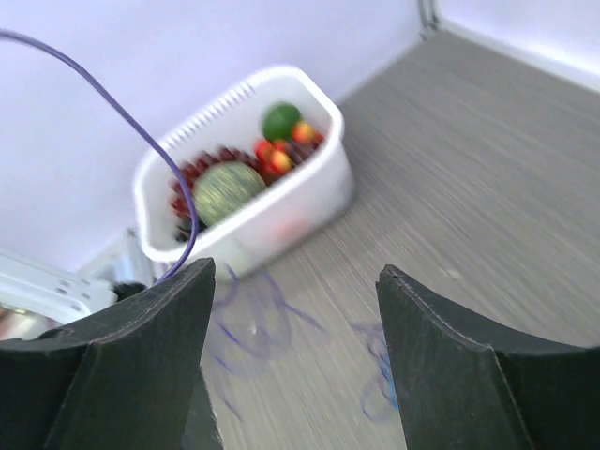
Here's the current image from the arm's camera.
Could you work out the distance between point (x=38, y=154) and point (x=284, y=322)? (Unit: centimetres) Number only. 51.7
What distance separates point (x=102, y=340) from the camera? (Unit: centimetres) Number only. 7.0
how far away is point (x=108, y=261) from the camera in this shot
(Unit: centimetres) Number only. 79.0
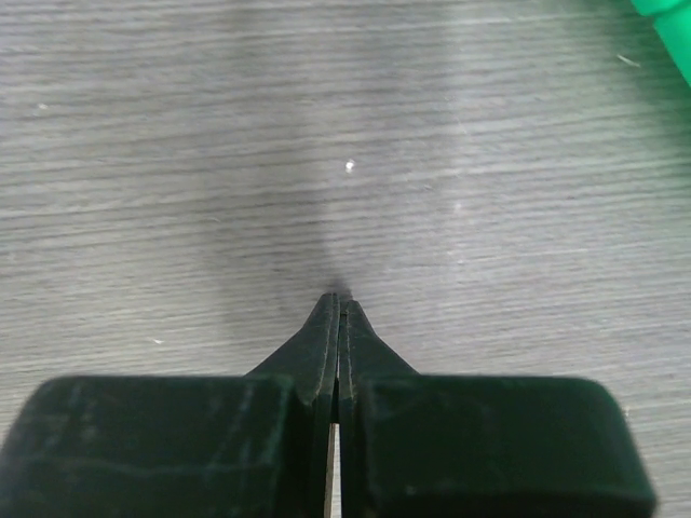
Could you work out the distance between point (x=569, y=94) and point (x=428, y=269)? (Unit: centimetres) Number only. 7.3
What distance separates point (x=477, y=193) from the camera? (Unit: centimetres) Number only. 14.4
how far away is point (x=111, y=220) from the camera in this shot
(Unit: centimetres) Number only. 13.5
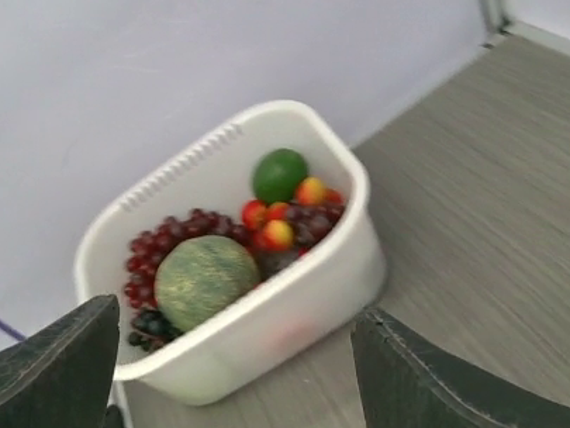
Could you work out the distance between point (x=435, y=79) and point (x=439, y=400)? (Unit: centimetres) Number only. 81.0
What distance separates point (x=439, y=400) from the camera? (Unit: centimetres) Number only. 8.5
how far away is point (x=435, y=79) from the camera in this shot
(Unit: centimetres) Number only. 83.8
